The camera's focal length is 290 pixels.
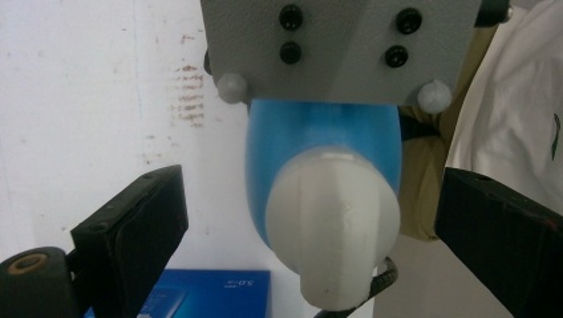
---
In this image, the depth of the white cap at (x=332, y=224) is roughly 0.063 m.
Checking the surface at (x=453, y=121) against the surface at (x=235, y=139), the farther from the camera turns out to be the surface at (x=453, y=121).
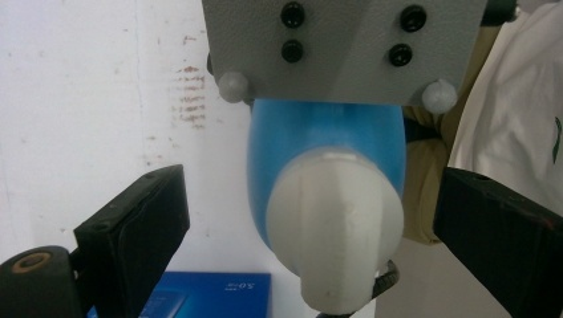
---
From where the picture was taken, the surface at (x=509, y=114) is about 0.365 m away.
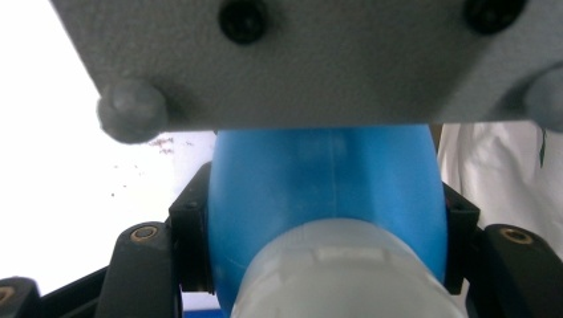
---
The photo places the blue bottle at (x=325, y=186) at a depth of 0.067 m.
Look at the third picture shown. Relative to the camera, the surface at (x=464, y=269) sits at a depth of 0.079 m.
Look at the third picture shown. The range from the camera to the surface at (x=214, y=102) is 0.044 m.
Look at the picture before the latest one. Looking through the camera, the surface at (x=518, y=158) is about 0.360 m away.
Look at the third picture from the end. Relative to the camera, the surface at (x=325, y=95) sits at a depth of 0.073 m.
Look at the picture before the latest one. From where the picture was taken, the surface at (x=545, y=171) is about 0.342 m away.
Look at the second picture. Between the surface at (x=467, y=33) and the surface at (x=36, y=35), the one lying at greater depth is the surface at (x=36, y=35).
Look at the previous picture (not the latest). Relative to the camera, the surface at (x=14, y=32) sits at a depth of 0.330 m.
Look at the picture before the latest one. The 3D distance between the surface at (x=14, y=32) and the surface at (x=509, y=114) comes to 0.606 m.
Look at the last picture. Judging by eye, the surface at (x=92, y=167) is 0.314 m from the camera.
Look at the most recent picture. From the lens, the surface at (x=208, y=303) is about 0.337 m away.
